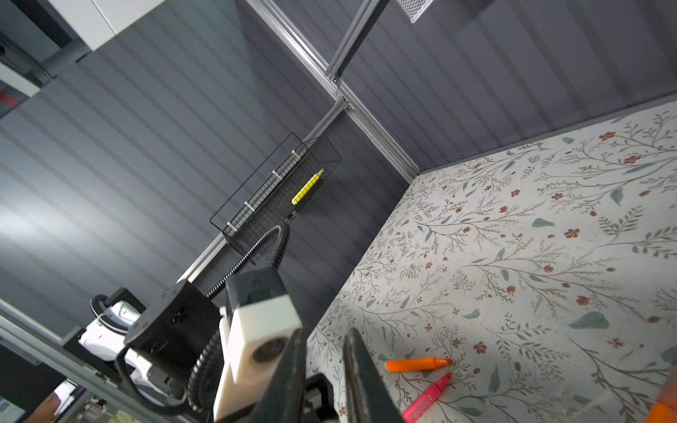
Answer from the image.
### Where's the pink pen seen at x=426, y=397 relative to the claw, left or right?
right

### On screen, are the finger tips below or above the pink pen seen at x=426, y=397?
above

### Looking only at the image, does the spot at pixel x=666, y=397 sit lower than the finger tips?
yes

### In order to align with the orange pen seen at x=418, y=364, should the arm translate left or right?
right

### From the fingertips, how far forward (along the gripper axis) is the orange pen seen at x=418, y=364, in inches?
6 in

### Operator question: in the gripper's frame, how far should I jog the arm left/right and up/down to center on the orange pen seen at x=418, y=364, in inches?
right by 6 in, down by 11 in

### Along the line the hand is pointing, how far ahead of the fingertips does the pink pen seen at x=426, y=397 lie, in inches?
5 in

